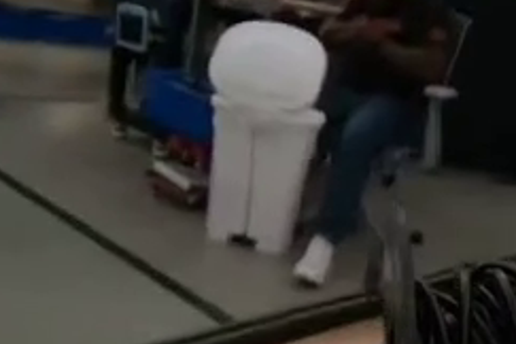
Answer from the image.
Input: The white bin at pixel 262,139 is how far from the camera? A rough figure will do.
Output: 9 feet.
Input: Please check if the white bin at pixel 262,139's width goes beyond 1 foot. Answer yes or no.
Output: Yes.
